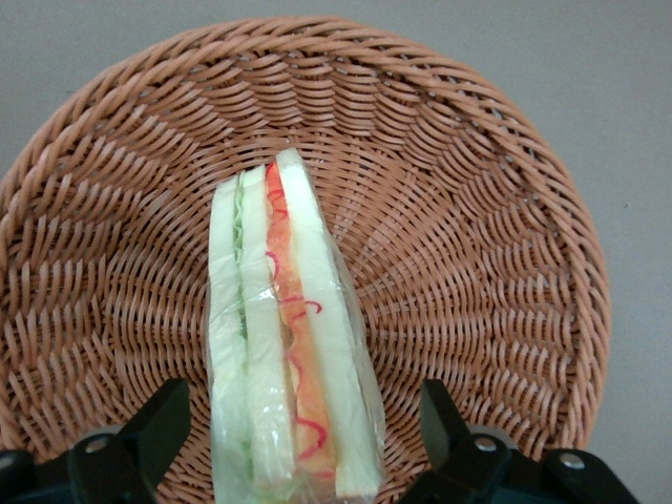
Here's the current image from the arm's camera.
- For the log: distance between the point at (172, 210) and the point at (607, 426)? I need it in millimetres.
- 295 mm
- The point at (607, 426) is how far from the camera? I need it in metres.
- 0.258 m
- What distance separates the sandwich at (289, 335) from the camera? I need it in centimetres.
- 13.6 cm
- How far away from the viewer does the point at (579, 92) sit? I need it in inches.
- 9.1 in
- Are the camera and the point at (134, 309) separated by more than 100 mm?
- Yes
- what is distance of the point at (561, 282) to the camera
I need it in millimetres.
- 191 mm
